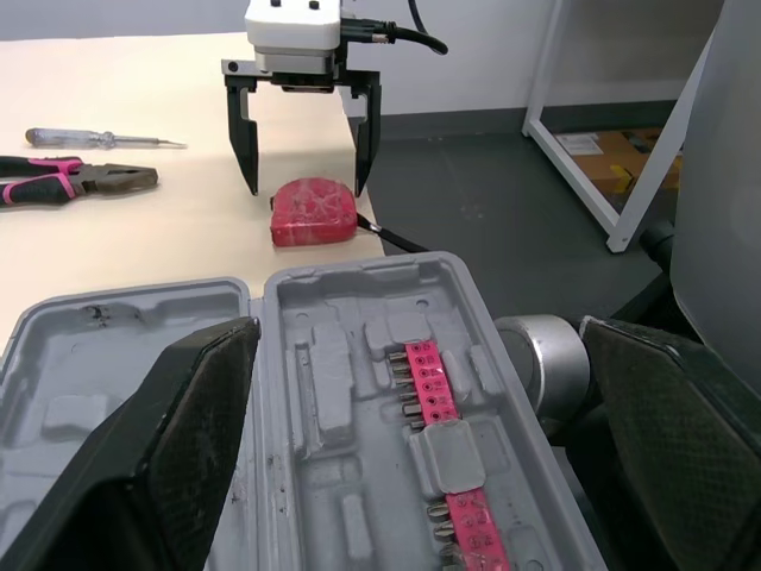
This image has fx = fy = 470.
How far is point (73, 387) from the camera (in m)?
0.23
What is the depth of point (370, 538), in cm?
18.3
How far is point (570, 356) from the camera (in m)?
0.32
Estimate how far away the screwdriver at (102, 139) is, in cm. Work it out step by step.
Real size ~ 12.5 cm
Edge pixels: (26, 137), (181, 142)
Size in the image = sqrt((181 - 26)**2 + (142 - 137)**2) = 155 px
Depth = focal length * real size / size in the image = 470 * 12.5 / 155 = 37.9 cm
